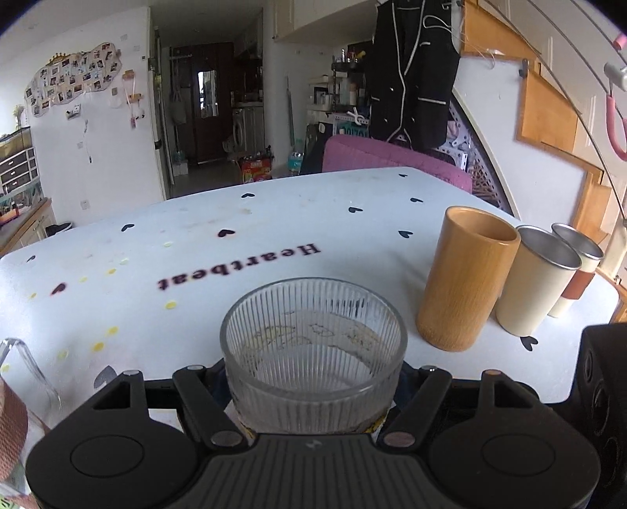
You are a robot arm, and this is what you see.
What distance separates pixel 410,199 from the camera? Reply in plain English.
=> 23in or so.
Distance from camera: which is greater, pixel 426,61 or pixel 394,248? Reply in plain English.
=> Pixel 426,61 is deeper.
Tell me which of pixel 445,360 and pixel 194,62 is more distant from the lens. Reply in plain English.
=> Pixel 194,62 is the farther one.
